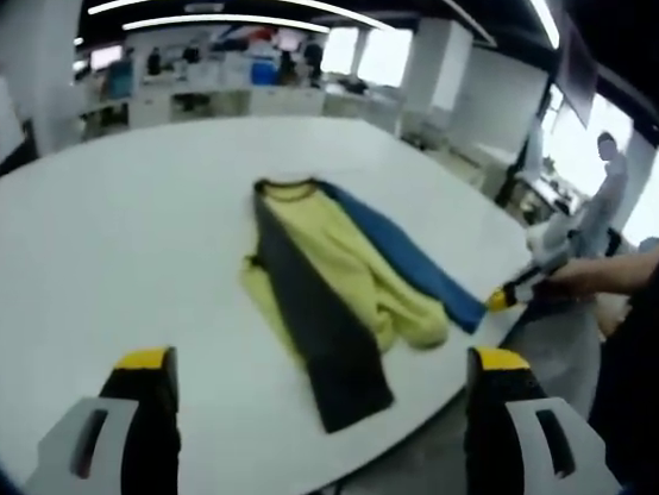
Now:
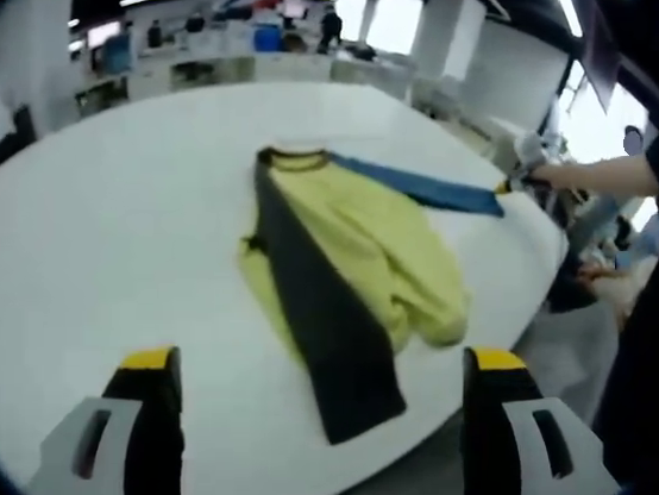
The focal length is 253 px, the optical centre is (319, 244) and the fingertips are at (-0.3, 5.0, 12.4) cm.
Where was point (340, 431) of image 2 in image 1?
[336, 421]
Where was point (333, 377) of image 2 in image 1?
[328, 373]
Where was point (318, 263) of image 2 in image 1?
[312, 278]
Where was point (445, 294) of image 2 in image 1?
[426, 302]
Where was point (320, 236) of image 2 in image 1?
[313, 255]
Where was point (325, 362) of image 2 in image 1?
[320, 360]
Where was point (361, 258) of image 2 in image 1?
[348, 274]
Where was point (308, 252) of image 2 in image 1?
[303, 270]
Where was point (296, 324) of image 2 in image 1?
[295, 330]
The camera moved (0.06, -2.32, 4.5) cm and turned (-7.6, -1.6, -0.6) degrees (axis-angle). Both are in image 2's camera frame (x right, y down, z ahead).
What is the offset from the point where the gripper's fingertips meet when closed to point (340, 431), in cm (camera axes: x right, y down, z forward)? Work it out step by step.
In image 1: (336, 421)
Lens distortion: too large to triangulate
Depth by eye ≈ 18.9 cm
Right of the camera ≈ 1.9 cm
Down from the camera ≈ 17.5 cm
Offset = (right, down, depth) - fingertips = (1.9, 17.5, 18.9) - (-0.3, 5.0, 12.4) = (2.2, 12.5, 6.5) cm
Between the fingers? no
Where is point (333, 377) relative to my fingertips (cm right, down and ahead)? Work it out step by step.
In image 1: (328, 373)
Lens distortion: noticeable, but triangulation still works here
With the camera's turn undone = (328, 373) rotated by (7.6, 1.6, 0.6) degrees = (333, 333)
Parallax in y = 333 - 377 = -44 px
Pixels from centre = 333 - 244 = 89 px
Depth = (focal length × move down - pixels from centre × move ahead) / parallax = (253 × (-2.32) - 89 × 4.5) / (-44) = (-586.96 - 400.5) / (-44) = -987.46 / (-44) = 22.4 cm
Right of the camera ≈ 1.4 cm
Down from the camera ≈ 13.1 cm
Offset = (right, down, depth) - fingertips = (1.4, 13.1, 22.4) - (-0.3, 5.0, 12.4) = (1.7, 8.1, 10.0) cm
Between the fingers? no
